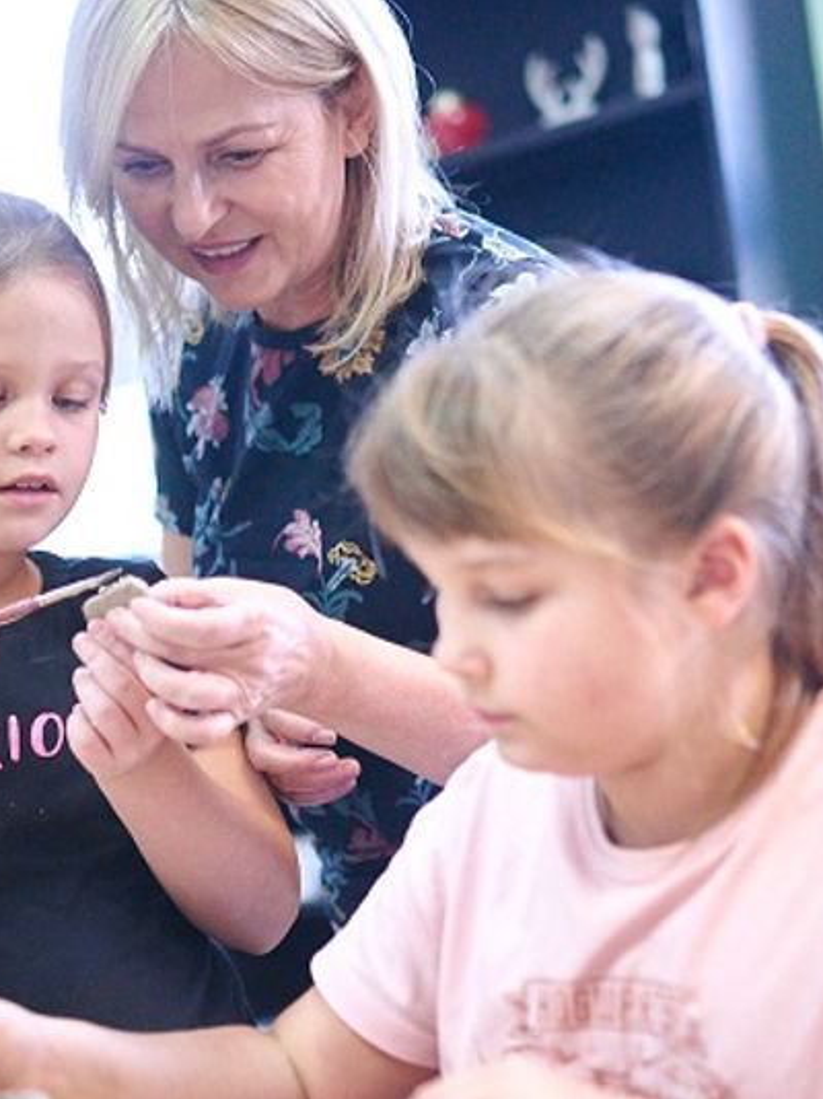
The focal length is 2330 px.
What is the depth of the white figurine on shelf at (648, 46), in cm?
338.4
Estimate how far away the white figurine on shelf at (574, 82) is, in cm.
349.6
